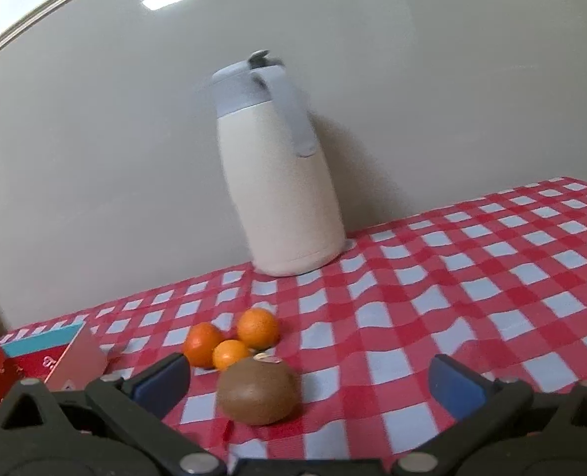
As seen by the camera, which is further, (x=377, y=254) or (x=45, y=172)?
(x=45, y=172)

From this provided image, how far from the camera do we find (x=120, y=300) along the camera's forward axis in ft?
1.83

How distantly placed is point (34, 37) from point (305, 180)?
566mm

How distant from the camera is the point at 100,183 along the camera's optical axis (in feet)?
1.82

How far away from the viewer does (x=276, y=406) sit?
224 millimetres

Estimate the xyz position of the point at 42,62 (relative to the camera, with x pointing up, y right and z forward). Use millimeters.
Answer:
(316, -439, 483)

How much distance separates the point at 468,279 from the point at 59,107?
65.1 centimetres

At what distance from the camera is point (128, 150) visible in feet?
1.77

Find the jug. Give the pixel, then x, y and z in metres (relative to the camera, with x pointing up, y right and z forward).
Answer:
(282, 176), at (0.070, -0.012, 0.418)

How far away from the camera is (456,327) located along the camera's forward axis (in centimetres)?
26.3

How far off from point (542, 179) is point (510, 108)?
0.14 meters

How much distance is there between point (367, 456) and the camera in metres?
0.19

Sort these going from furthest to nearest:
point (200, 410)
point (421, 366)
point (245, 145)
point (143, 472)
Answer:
point (245, 145)
point (200, 410)
point (421, 366)
point (143, 472)

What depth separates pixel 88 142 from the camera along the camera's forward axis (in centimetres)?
53.3

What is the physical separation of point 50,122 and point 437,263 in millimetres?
632

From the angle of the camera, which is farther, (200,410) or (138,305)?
(138,305)

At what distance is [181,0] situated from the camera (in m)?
0.47

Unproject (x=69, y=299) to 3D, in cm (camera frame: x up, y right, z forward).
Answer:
(-10.9, -43.4, 61.6)
